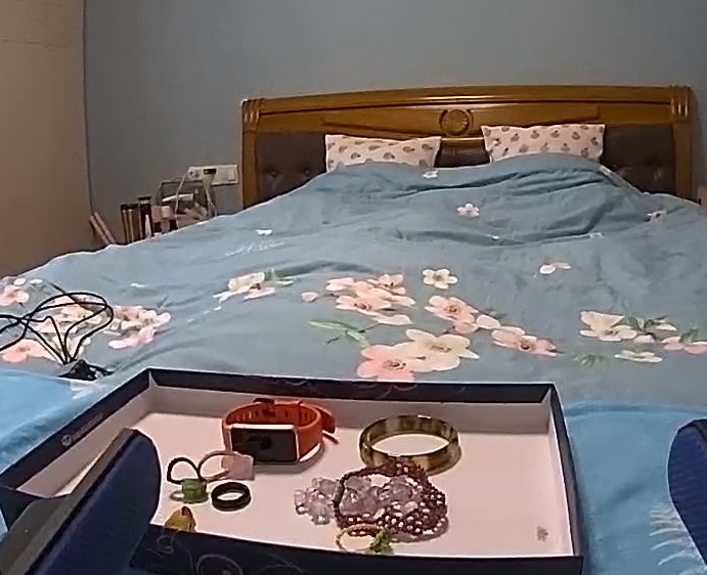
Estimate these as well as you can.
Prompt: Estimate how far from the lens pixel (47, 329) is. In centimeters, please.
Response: 97.1 cm

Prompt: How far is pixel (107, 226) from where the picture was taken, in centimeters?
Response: 298.3 cm

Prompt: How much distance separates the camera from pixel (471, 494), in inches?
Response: 13.0 in

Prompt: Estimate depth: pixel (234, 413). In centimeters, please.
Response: 41.1 cm

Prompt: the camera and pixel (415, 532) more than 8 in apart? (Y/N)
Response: Y

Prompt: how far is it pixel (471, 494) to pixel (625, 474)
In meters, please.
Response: 0.091 m

